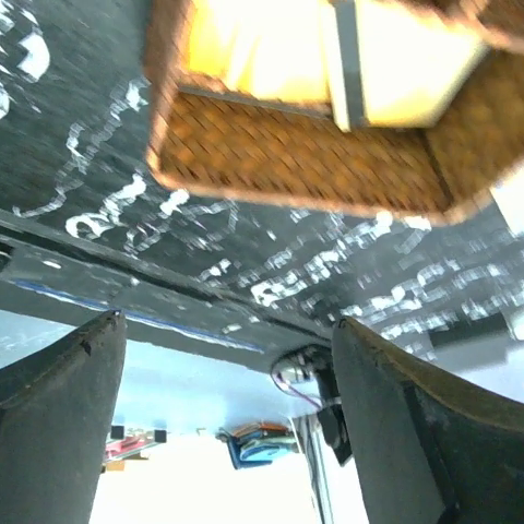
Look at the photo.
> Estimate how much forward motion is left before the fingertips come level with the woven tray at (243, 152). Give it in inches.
5.1
